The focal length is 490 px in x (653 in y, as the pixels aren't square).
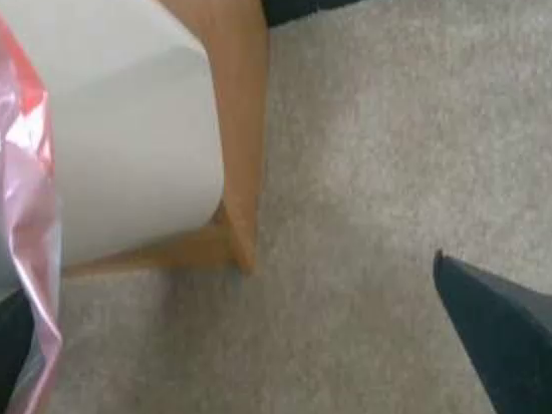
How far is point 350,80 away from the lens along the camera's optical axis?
65.4 centimetres

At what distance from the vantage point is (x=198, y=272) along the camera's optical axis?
1.877 feet

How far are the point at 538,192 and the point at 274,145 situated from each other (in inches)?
11.32

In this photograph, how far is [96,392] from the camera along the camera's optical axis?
0.531 m

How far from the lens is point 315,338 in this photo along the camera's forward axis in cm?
50.5

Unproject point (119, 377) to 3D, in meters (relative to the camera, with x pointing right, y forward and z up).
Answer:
(-0.178, 0.533, -0.146)

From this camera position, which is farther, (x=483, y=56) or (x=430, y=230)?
(x=483, y=56)

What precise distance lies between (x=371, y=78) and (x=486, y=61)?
12.7 cm

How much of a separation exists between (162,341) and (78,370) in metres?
0.110

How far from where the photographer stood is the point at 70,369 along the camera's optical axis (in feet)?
1.808

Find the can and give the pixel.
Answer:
(120, 124)

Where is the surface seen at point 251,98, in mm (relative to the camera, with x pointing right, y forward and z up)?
(-33, 612, 100)

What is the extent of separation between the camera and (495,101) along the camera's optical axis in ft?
1.930

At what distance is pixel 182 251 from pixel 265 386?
151 mm

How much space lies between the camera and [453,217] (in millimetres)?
536

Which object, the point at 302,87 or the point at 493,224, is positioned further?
the point at 302,87

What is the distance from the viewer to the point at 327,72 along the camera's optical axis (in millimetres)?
671
